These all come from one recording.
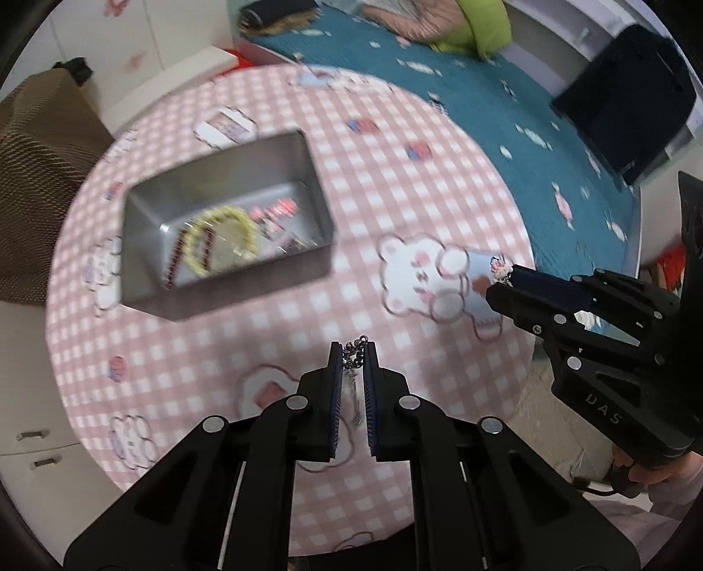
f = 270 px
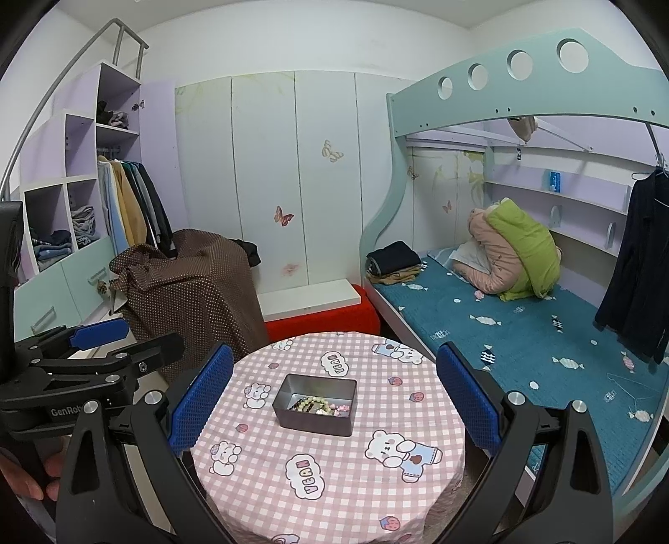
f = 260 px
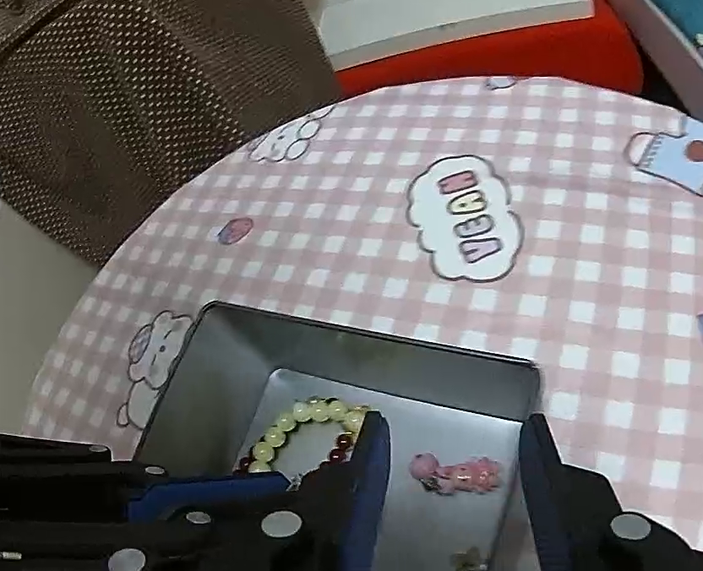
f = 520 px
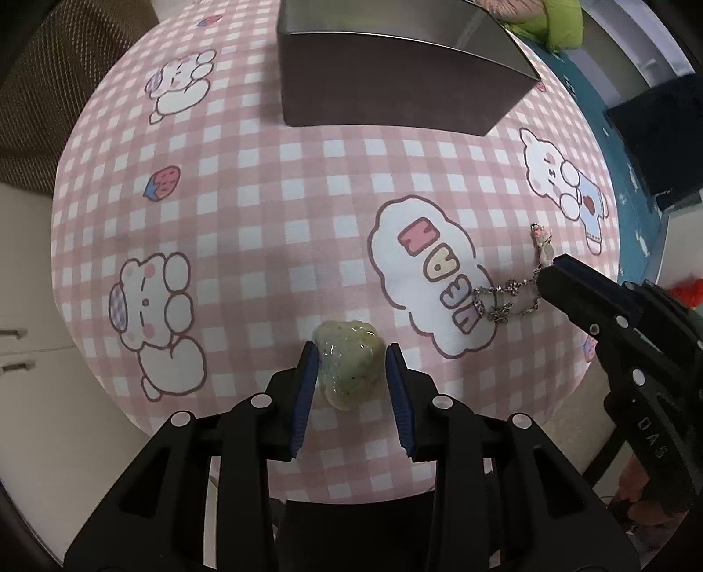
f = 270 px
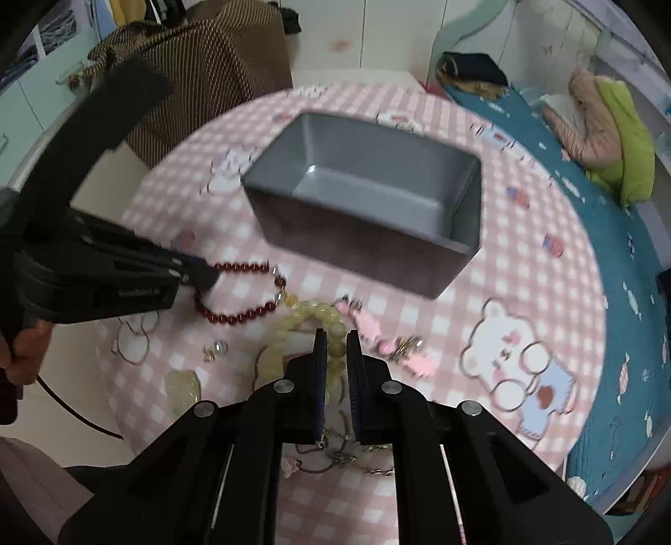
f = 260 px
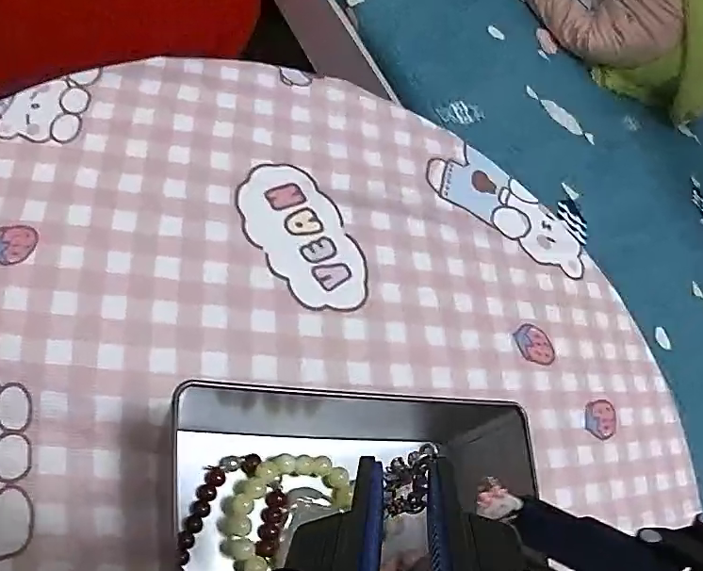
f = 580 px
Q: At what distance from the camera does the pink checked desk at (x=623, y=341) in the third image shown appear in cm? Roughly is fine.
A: Its depth is about 21 cm.
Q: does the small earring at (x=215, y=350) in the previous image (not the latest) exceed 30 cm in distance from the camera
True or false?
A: false
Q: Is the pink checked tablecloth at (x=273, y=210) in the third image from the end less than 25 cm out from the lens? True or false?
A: true
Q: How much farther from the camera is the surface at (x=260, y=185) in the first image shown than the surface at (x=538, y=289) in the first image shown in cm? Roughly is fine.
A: The surface at (x=260, y=185) in the first image shown sits 10 cm further back.
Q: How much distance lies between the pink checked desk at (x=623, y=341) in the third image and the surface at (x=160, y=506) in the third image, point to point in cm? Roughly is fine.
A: Around 20 cm, point to point.
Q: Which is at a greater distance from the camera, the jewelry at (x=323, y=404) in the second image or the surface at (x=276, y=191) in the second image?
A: The surface at (x=276, y=191) in the second image lies farther out.
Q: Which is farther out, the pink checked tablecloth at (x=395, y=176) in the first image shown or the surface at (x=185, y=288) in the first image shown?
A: The pink checked tablecloth at (x=395, y=176) in the first image shown.
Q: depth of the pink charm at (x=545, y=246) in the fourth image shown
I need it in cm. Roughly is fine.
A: 15 cm.
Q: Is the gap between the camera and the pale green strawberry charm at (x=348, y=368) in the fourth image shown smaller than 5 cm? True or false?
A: false
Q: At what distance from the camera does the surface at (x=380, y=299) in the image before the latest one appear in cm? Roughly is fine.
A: About 18 cm.
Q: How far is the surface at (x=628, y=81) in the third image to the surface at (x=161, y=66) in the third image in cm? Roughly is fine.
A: 100 cm
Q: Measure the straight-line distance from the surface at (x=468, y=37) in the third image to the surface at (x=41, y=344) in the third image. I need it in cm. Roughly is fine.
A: Somewhere around 106 cm.
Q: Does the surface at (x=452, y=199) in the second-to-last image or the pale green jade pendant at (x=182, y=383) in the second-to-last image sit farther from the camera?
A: It's the surface at (x=452, y=199) in the second-to-last image.
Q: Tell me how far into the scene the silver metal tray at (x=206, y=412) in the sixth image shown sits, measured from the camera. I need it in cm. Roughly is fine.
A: It's 21 cm away.
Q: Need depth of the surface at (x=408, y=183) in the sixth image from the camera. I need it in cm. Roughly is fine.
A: Depth: 36 cm.
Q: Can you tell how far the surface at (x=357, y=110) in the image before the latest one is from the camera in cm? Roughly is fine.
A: 29 cm from the camera.
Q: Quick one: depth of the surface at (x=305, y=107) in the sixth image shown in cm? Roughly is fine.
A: Its depth is about 36 cm.
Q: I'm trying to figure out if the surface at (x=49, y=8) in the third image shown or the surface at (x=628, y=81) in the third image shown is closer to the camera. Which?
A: The surface at (x=49, y=8) in the third image shown.
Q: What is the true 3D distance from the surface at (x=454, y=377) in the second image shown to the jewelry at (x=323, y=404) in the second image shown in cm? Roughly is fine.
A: I'd say 45 cm.
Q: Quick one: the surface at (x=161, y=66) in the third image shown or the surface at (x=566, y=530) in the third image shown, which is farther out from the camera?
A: I think the surface at (x=161, y=66) in the third image shown.
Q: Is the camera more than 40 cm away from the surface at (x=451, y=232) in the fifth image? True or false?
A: false
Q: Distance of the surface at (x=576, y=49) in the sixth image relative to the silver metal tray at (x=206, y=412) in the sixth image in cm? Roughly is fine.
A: About 127 cm.
